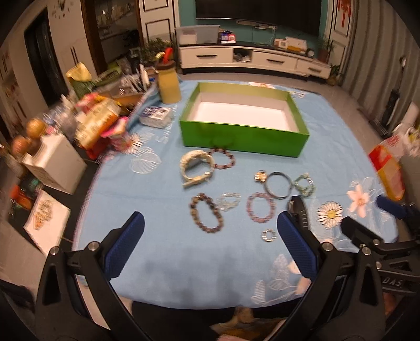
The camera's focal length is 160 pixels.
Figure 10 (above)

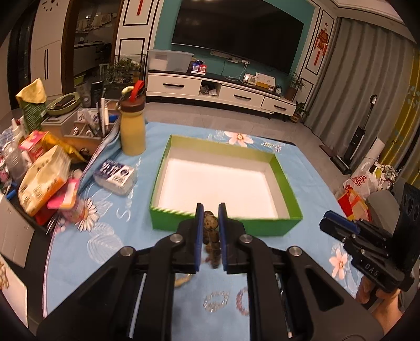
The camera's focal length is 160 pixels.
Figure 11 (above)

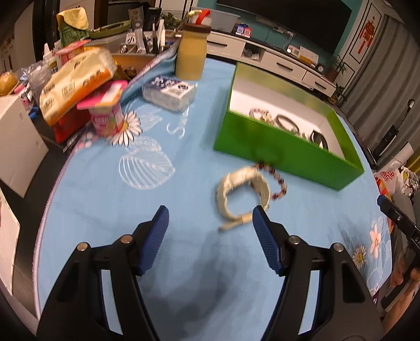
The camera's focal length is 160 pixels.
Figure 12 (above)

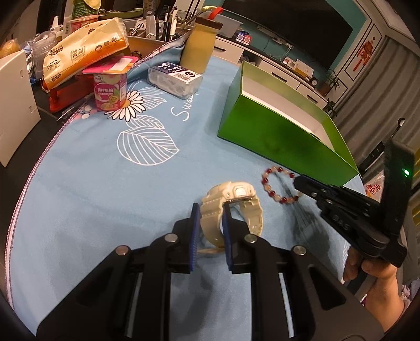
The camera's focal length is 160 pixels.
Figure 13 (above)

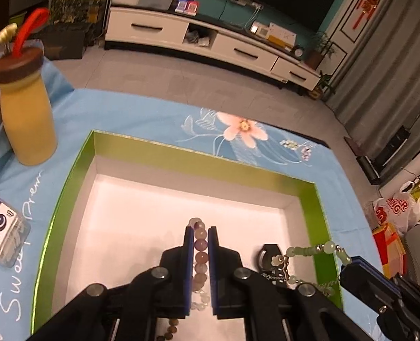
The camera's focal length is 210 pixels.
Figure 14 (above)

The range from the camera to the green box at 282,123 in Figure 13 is 184 mm.
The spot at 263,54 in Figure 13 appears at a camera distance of 1429 mm.
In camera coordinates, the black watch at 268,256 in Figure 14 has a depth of 220 mm.
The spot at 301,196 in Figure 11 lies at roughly 414 mm from the camera.
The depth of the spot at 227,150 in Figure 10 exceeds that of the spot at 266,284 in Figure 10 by 169 mm.
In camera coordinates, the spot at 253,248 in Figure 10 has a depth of 229 mm.
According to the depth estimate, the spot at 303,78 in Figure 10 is 1712 mm from the camera.
